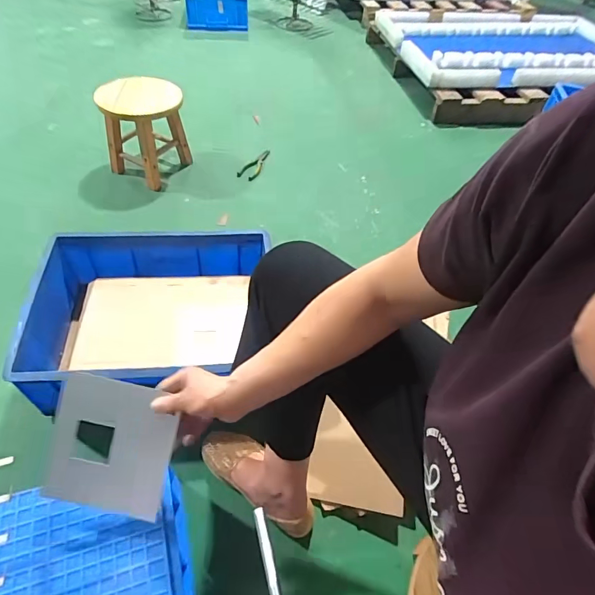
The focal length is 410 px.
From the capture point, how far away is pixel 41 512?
58.0 centimetres

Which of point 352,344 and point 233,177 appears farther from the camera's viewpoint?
point 233,177

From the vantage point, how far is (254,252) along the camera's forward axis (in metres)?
1.011

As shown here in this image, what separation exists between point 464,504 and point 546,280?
5.20 inches

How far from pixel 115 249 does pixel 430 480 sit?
2.827 ft

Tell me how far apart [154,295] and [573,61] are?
2.361 metres

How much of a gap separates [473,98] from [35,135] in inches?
75.30

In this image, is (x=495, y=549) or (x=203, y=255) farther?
(x=203, y=255)

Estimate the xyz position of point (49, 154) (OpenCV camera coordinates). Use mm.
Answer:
(-1073, -620, 1717)

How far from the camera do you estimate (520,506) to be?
21.3 cm

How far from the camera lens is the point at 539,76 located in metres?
1.931

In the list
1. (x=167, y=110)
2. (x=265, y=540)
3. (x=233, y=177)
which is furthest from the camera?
(x=233, y=177)

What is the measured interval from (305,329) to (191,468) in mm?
482

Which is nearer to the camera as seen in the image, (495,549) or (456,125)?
(495,549)

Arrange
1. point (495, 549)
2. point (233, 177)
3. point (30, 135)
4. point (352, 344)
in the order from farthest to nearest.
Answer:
point (30, 135)
point (233, 177)
point (352, 344)
point (495, 549)

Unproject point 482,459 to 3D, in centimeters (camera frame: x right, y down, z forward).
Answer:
(10.1, 8.9, 23.6)

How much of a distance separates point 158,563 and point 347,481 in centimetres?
36.8

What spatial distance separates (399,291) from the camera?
0.420m

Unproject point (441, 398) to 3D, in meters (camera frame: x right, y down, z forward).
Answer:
(0.097, 0.068, 0.286)

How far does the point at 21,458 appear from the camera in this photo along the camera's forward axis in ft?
2.615

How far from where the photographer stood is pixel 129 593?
537mm

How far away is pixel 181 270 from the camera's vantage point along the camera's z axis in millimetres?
999

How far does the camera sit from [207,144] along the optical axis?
165.9 centimetres
